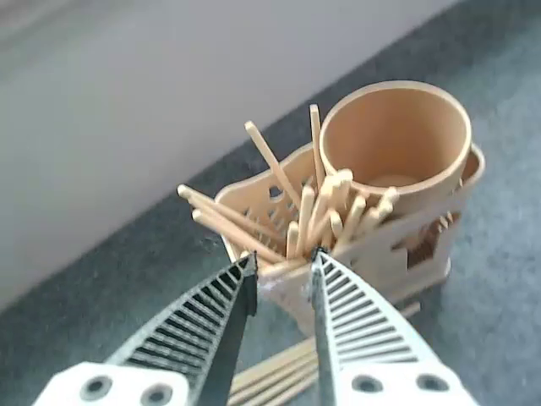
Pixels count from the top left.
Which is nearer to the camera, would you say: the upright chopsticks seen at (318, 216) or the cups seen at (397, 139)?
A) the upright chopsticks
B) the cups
A
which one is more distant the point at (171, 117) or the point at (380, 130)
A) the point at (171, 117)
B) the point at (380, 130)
A
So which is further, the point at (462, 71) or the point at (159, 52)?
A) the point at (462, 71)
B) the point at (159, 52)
A
